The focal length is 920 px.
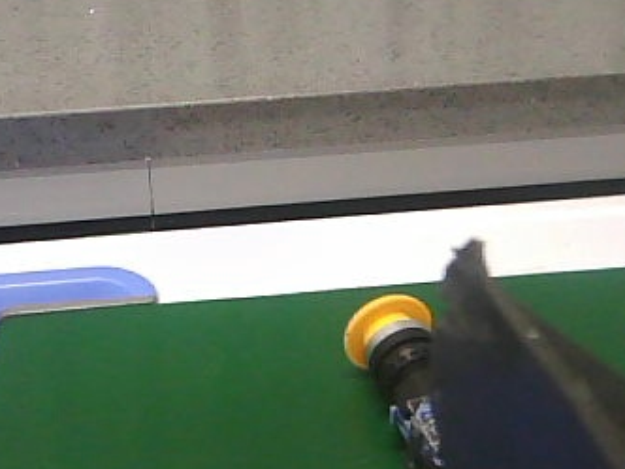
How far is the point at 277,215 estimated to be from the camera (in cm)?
64.6

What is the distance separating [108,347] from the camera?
42.2 centimetres

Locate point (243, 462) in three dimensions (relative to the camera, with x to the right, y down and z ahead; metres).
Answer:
(-0.027, 0.087, 0.367)

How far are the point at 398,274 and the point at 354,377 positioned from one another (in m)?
0.192

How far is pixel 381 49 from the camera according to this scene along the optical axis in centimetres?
65.6

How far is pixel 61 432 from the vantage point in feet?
1.243

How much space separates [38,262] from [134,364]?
209 mm

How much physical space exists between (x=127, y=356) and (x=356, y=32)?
359 mm

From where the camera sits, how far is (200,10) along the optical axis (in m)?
0.737

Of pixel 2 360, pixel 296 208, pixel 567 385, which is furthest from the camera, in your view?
pixel 296 208

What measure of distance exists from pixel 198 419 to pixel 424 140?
300 millimetres

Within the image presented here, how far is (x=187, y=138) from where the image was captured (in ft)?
1.952

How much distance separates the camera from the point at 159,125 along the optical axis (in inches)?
23.06

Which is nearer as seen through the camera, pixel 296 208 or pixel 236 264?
pixel 236 264

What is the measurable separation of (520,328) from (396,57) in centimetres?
56.1

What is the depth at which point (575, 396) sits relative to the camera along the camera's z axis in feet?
0.289

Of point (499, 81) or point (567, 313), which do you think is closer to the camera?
point (567, 313)

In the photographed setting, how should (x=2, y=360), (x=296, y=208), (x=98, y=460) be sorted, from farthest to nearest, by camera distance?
1. (x=296, y=208)
2. (x=2, y=360)
3. (x=98, y=460)

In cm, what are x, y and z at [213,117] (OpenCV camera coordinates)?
(-6.3, -7.5, 59.0)

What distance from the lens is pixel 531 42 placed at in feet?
2.164

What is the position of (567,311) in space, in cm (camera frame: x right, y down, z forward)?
(11.5, 3.4, 44.7)

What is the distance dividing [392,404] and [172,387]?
9.3 centimetres

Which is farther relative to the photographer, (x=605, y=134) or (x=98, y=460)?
(x=605, y=134)
